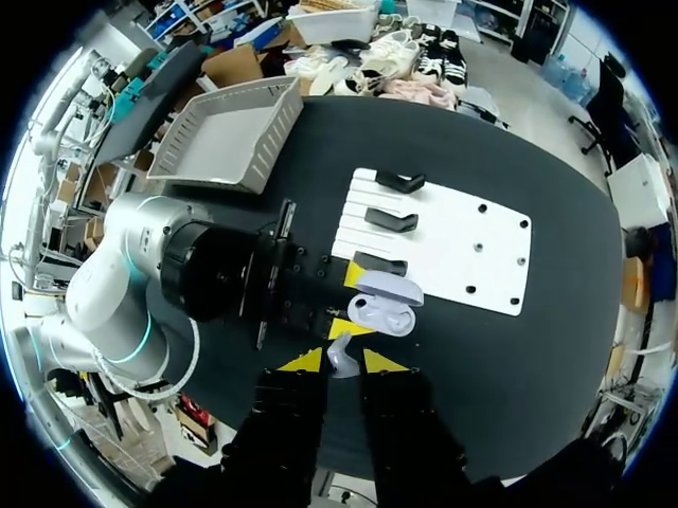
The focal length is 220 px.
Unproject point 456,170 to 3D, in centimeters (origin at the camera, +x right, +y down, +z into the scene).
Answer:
(17.9, -15.2, 30.1)

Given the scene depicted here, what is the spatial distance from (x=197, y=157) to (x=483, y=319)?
26.28 inches

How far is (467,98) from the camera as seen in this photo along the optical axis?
103.4 centimetres

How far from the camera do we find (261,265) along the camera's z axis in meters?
0.17

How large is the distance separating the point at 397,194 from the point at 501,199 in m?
0.18

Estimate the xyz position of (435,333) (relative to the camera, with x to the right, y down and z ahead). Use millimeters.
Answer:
(128, 95, 283)

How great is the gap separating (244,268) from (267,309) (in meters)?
0.04

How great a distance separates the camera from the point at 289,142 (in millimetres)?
360

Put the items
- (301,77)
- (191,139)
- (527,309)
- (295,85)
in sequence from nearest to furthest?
(527,309) → (295,85) → (191,139) → (301,77)

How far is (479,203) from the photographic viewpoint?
282mm

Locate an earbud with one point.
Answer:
(340, 355)

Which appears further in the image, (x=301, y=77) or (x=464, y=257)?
(x=301, y=77)

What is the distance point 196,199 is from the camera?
0.39 m

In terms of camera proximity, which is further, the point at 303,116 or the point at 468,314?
the point at 303,116

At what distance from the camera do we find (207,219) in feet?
0.67

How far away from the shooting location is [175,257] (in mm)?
109

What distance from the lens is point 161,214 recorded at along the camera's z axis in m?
0.16

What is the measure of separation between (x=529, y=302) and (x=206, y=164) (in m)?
0.68
